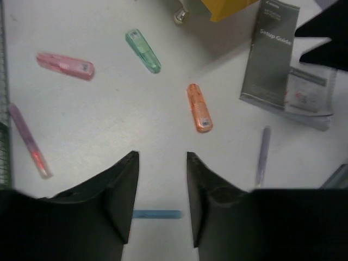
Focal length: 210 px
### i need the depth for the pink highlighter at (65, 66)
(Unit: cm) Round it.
33 centimeters.

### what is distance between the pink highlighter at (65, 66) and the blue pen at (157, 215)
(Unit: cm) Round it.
27 centimeters.

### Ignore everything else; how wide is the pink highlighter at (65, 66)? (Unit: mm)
28 millimeters.

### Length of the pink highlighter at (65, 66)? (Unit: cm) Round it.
9 centimeters.

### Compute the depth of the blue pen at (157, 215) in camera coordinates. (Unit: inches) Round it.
12 inches.

